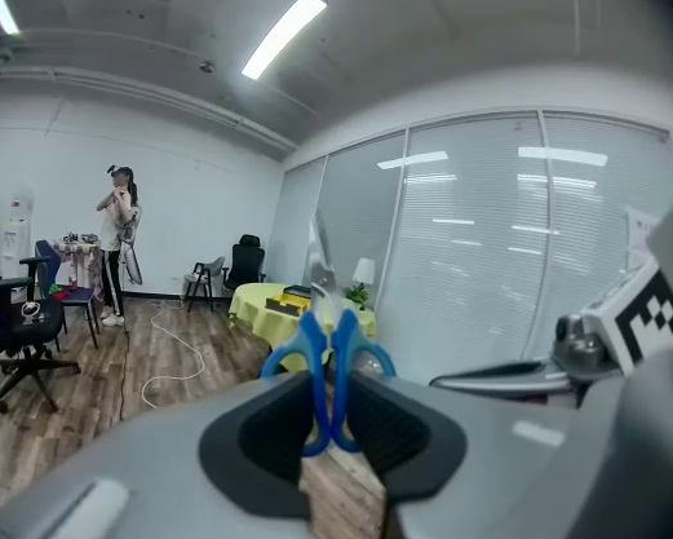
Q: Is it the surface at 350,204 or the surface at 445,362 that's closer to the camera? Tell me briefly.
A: That would be the surface at 445,362.
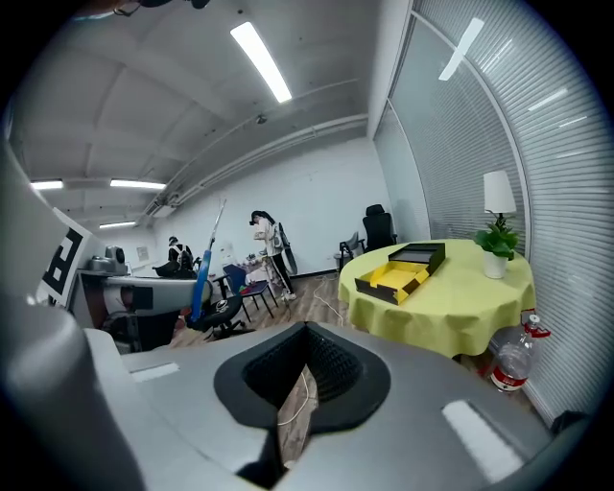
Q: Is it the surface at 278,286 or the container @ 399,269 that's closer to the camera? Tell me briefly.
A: That would be the container @ 399,269.
